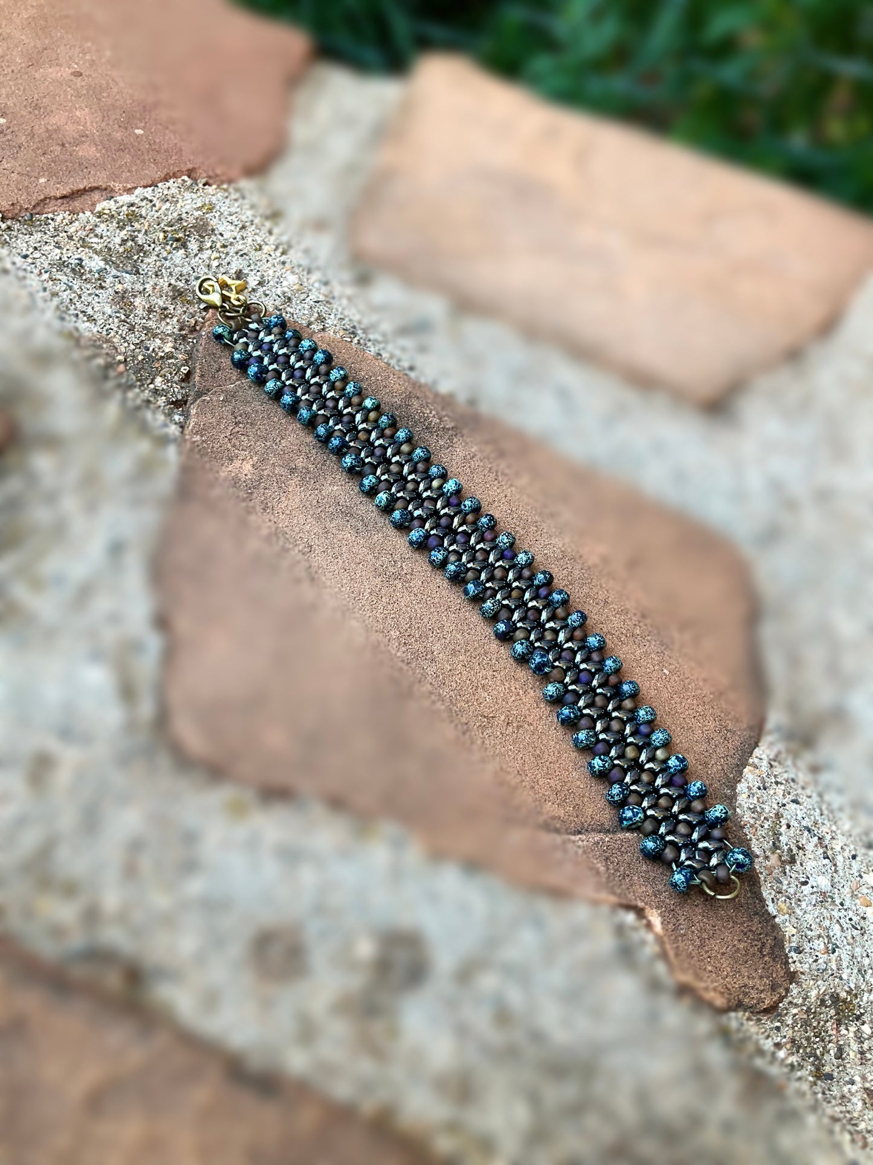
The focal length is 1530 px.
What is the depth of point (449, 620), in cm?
31.6
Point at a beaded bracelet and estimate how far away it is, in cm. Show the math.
Location: (495, 593)
Opposite edges: (211, 276), (737, 892)
Size in pixels = √((737 - 211)² + (892 - 276)²) = 810 px
True size ≈ 17.0 cm
Distance = focal length × true size / size in pixels = 1530 × 17.0 / 810 = 32.1 cm
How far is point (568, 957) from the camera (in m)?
0.280
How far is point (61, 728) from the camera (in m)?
0.271
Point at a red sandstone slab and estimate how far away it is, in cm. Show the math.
Location: (428, 663)
Opposite edges: (182, 486), (787, 971)
Size in pixels = √((787 - 182)² + (971 - 486)²) = 775 px
True size ≈ 15.5 cm
Distance = focal length × true size / size in pixels = 1530 × 15.5 / 775 = 30.6 cm
